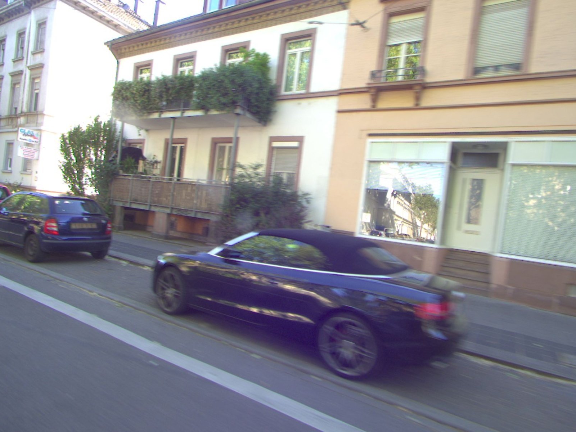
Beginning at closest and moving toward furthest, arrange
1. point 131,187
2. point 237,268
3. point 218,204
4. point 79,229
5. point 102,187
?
1. point 237,268
2. point 79,229
3. point 218,204
4. point 131,187
5. point 102,187

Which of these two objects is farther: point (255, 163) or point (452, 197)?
point (255, 163)

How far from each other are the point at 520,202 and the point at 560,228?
36.6 inches

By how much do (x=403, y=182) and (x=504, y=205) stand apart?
7.97ft

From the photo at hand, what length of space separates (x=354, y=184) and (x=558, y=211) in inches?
191

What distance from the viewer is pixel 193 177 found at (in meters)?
13.9

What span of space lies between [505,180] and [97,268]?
1005 cm

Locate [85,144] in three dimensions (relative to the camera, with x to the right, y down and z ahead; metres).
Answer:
(-8.57, -2.91, 15.03)

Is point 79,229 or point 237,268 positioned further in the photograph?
point 79,229

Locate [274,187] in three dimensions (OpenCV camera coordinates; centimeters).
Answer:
(-40, -79, 1015)

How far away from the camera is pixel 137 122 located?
14.0 metres

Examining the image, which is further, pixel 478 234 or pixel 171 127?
pixel 171 127

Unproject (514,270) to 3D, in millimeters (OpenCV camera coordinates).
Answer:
(5205, 1197, 8147)

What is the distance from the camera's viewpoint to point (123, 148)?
46.9 ft

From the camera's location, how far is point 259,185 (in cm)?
1049

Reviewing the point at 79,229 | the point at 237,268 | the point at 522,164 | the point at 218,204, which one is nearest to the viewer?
the point at 237,268

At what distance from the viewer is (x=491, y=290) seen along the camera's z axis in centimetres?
842

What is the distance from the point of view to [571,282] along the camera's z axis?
7.61 m

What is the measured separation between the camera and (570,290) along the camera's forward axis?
7.61 metres

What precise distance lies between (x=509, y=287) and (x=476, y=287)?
72 cm

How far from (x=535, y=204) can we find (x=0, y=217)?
12354 mm

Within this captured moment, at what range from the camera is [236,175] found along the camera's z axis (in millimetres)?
12739

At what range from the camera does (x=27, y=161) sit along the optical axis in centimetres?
2143
